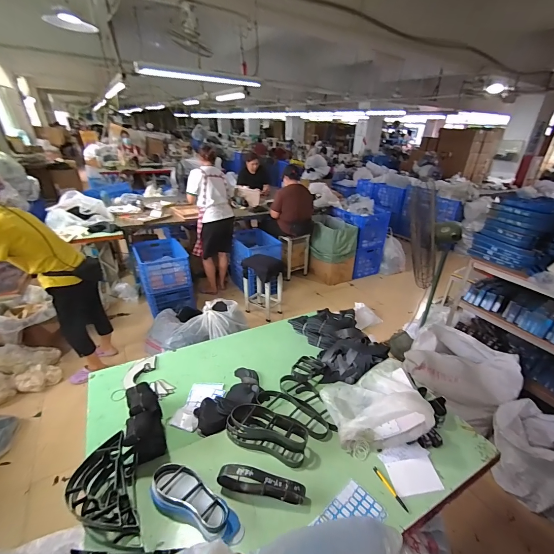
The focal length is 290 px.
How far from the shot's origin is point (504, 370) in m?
1.51

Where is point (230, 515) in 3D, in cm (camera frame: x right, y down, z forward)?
(-11.8, 62.4, 71.9)

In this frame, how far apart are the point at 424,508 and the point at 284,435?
0.44 metres

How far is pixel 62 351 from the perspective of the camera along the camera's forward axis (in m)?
2.31

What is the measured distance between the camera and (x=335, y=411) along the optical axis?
39.20 inches

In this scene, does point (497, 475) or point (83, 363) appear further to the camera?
point (83, 363)

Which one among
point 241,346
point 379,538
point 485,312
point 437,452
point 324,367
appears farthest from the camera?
point 485,312

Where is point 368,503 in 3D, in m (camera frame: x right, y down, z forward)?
(0.259, 0.640, 0.748)

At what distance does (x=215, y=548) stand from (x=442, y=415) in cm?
98.0

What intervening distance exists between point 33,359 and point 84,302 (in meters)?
0.60

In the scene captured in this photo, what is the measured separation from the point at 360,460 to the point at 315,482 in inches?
6.35

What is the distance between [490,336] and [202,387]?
1871mm

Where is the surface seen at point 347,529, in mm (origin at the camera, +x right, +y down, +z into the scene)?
(125, 445, 464)

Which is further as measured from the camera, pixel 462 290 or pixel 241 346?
pixel 462 290

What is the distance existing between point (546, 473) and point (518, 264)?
1053 millimetres

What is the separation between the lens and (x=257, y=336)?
146.5cm

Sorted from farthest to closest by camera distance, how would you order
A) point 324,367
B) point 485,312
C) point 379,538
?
point 485,312
point 324,367
point 379,538

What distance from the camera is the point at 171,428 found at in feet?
3.24

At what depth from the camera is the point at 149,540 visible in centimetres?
71.0

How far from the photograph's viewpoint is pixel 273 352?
1.38 metres

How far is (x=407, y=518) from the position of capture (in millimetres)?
710

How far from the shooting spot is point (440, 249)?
2.01 meters

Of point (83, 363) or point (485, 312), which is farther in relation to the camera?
point (83, 363)
